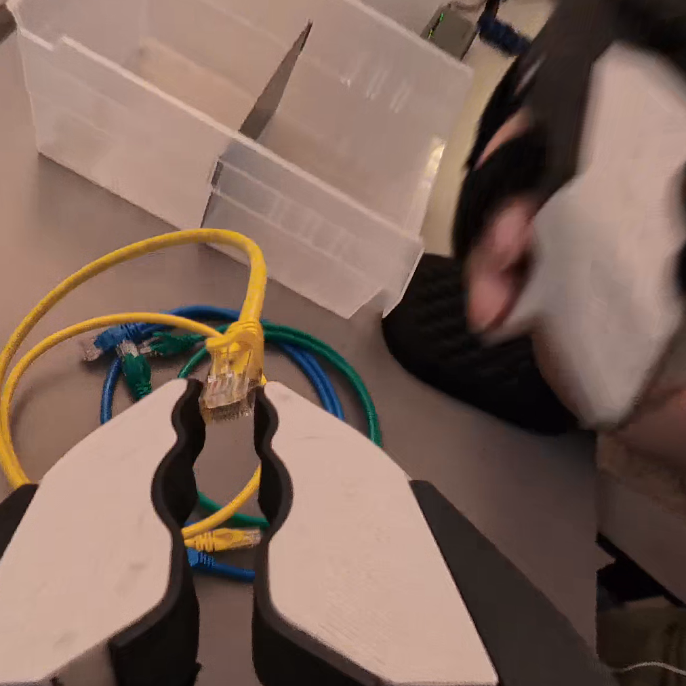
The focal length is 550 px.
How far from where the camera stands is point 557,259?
14.4 cm

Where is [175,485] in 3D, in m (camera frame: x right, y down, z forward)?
(-0.030, 0.026, 0.092)

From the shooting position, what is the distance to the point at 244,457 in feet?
1.12

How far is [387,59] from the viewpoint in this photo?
0.50m

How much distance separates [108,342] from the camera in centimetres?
32.1

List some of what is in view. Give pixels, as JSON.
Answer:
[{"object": "yellow cord", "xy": [32, 338]}, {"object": "green cord", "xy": [362, 394]}, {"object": "blue cord", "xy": [320, 381]}]

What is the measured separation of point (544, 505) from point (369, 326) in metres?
0.19

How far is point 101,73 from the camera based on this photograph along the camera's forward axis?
0.33 meters

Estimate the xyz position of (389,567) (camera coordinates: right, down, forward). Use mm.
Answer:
(6, 33, 77)

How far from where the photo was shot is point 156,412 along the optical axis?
0.349 feet

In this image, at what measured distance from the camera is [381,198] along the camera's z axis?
543mm

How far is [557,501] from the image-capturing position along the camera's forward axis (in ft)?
1.46
